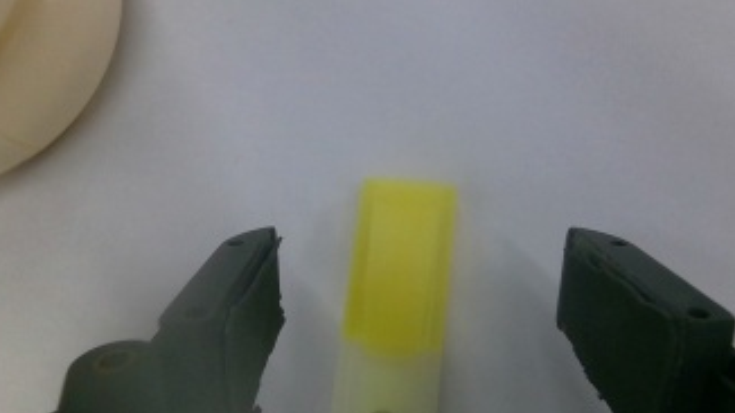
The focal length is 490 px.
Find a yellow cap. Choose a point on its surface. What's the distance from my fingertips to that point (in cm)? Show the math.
Where the fingertips would meet: at (414, 258), depth ≈ 11.2 cm
Yellow cap: at (406, 208), depth ≈ 11.6 cm
Forward = object depth − fingertip depth = 11.6 − 11.2 = 0.4 cm
Right of the fingertips ≈ -0.1 cm
Down from the fingertips ≈ -1.1 cm
Distance = √(forward² + right² + down²) = √(0.4² + (-0.1)² + (-1.1)²) = 1.2 cm
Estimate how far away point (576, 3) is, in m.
0.134
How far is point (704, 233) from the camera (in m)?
0.122
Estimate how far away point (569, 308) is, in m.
0.091
